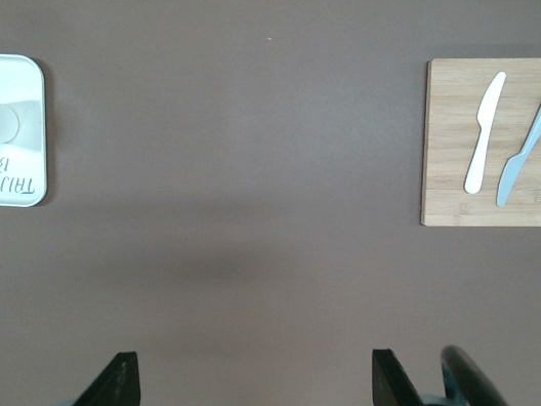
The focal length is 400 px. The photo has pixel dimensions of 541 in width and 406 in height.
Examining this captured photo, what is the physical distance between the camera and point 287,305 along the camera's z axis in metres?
0.614

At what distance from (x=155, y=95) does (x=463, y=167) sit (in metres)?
0.461

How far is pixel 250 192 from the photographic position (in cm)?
59.7

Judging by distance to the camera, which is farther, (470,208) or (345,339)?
(345,339)

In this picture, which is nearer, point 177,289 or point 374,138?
point 374,138

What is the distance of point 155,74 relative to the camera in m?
0.584

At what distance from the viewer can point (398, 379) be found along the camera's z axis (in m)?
0.121

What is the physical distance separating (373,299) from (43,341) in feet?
1.747

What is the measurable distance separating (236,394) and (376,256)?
317 mm

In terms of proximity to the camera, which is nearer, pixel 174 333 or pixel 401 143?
pixel 401 143

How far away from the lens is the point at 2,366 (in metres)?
0.648

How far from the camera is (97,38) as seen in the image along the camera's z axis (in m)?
0.581

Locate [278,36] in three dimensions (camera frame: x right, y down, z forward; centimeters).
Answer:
(1.1, -23.8, 57.0)

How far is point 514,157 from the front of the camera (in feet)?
1.832

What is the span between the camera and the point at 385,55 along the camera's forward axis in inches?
22.27

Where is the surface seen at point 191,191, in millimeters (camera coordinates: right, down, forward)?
(-119, -17, 601)

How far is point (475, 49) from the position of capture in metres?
0.558

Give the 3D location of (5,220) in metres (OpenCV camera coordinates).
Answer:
(-0.410, 0.028, 0.620)

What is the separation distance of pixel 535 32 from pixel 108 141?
2.091 feet

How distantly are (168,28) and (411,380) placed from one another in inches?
25.72

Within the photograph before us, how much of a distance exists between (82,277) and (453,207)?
57.6 centimetres
